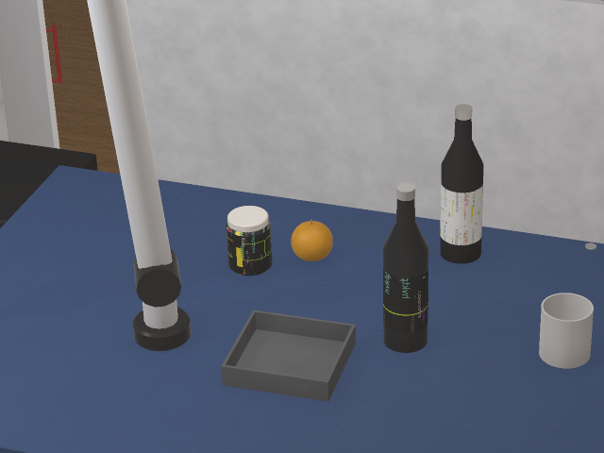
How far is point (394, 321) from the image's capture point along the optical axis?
287.1cm

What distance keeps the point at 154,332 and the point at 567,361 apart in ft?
2.29

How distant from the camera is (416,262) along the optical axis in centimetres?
280.9

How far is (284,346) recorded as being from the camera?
2.92 m

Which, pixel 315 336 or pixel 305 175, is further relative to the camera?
pixel 305 175

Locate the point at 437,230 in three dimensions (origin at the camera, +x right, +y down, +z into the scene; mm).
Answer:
(256, 8, 3236)

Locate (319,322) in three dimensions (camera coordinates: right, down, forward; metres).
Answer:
(0.030, 0.164, 2.919)

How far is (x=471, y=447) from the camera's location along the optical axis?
8.768 ft

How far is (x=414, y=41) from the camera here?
347.9 centimetres

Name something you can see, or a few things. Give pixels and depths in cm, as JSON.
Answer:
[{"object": "tray", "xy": [289, 355], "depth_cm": 289.6}, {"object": "mug", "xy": [565, 330], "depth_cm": 280.7}]

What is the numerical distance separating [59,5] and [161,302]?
126.20 inches

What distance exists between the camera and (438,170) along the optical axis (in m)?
3.62

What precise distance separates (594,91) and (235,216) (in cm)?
80.9

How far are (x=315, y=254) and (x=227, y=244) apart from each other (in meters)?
0.16

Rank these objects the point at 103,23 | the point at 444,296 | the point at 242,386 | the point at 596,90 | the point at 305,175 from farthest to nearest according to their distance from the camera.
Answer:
the point at 305,175
the point at 596,90
the point at 444,296
the point at 242,386
the point at 103,23

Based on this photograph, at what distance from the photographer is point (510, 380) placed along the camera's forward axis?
9.253 ft

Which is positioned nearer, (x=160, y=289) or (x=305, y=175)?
(x=160, y=289)

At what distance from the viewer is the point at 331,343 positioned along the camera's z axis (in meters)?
2.92
